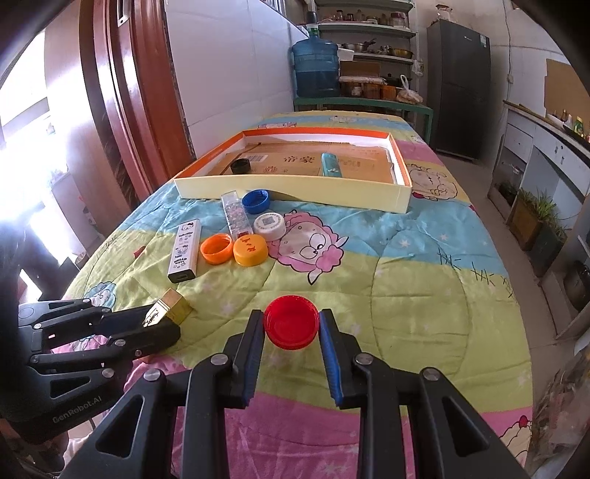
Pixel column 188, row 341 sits 14.2 cm from the camera.
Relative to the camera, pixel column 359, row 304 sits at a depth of 15.2 cm.
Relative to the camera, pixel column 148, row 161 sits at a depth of 35.9 cm.
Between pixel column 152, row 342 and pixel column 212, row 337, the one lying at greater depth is pixel column 212, row 337.
